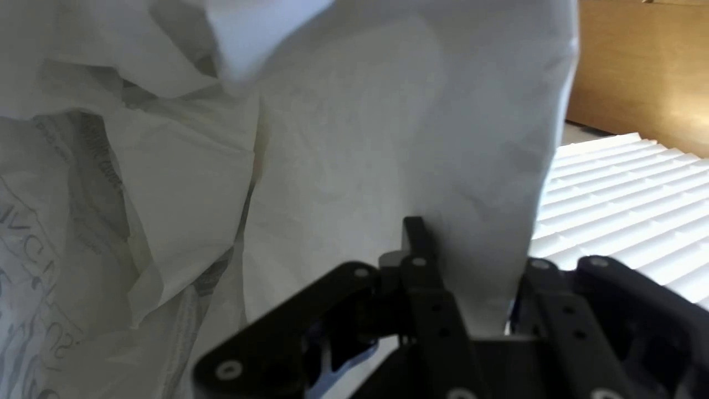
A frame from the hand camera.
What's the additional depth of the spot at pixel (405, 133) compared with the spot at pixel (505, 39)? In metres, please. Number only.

0.044

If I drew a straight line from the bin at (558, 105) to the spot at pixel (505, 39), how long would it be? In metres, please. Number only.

0.025

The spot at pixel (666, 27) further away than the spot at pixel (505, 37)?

yes

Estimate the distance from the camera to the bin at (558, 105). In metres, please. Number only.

0.113

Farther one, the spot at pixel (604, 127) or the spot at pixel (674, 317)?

spot at pixel (604, 127)

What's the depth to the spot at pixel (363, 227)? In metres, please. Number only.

0.204

